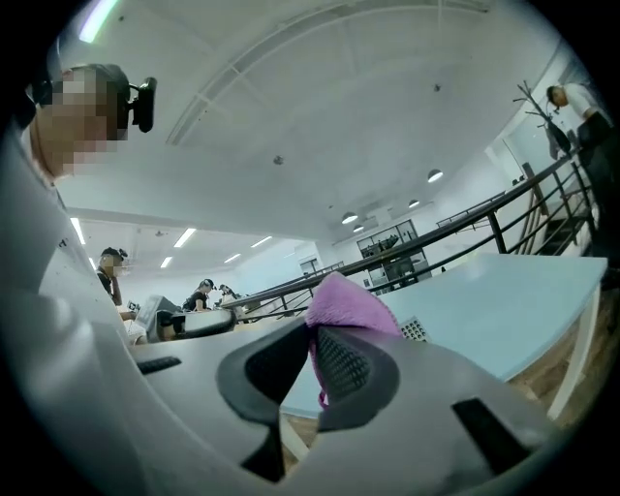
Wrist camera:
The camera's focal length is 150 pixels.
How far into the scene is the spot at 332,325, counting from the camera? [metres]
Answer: About 0.10 metres
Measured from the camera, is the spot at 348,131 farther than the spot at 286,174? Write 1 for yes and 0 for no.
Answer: 0
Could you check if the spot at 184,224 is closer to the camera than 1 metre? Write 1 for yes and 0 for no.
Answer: 0
